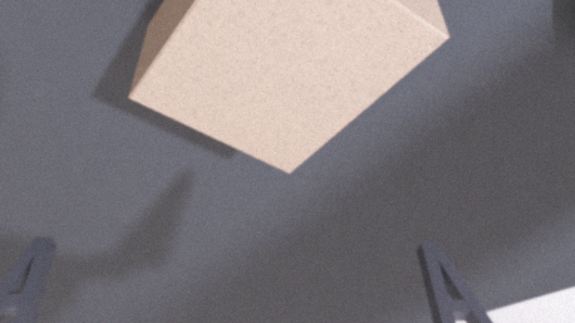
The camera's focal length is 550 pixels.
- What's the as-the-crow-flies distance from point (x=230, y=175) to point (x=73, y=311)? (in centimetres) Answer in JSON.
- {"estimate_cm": 22.1}
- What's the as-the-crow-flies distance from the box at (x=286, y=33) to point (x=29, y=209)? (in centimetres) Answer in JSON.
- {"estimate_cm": 22.9}
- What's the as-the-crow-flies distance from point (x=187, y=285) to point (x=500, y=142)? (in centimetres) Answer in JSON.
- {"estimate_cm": 23.4}
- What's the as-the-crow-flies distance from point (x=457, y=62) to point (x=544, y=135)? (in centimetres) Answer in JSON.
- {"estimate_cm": 6.9}
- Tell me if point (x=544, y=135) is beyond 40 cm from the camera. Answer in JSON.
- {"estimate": false}
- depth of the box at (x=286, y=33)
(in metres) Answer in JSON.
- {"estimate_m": 0.171}
